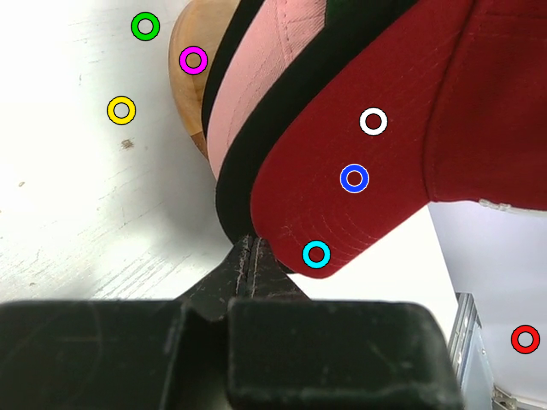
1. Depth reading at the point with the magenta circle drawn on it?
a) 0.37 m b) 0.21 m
b
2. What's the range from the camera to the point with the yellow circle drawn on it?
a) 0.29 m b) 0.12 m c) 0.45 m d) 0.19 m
d
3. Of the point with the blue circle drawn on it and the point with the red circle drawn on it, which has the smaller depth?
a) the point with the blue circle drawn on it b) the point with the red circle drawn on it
a
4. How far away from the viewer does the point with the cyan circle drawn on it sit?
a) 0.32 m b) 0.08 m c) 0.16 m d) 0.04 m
c
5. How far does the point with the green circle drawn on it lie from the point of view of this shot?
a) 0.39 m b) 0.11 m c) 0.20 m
c
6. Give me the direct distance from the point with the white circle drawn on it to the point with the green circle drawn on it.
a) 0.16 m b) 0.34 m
a
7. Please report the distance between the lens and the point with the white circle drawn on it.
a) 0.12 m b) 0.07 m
a
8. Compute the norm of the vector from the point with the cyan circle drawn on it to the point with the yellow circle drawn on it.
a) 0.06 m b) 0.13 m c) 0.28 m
b
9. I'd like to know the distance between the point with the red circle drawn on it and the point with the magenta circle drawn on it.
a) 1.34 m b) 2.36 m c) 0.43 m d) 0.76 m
d
